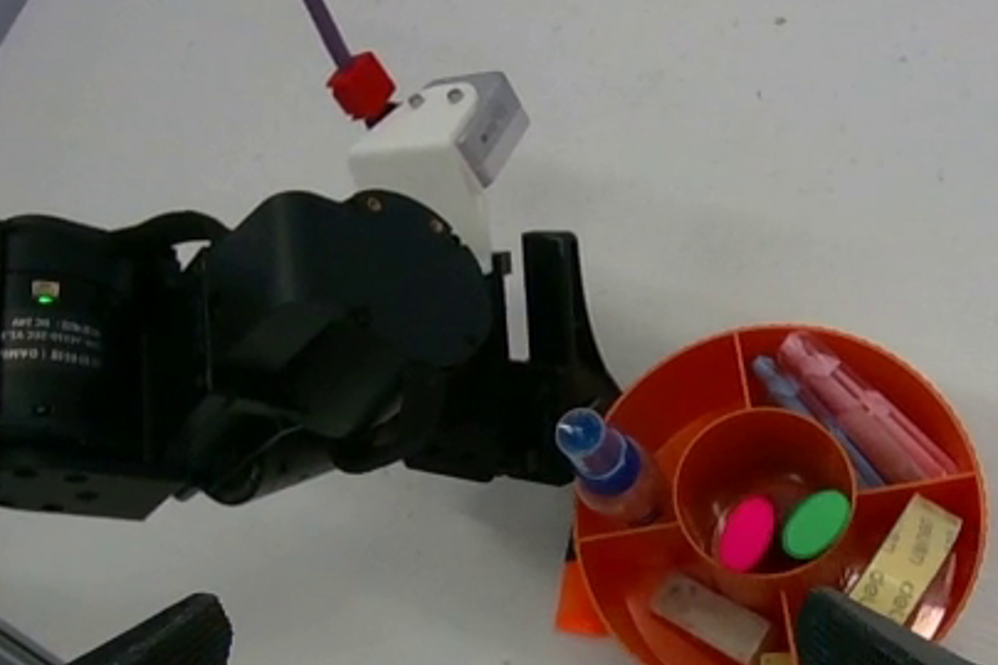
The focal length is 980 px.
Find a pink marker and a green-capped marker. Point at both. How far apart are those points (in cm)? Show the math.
Pink marker: at (744, 535), depth ≈ 32.5 cm
Green-capped marker: at (816, 522), depth ≈ 31.8 cm
Offset across the image ≈ 2.2 cm
Depth offset = 32.5 − 31.8 = 0.7 cm
Straight-line distance = √(offset across the image² + depth offset²) = √(2.2² + 0.7²) = 2.3 cm
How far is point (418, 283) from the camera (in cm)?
27.1
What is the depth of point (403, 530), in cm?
50.6
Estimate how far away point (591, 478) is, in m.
0.344
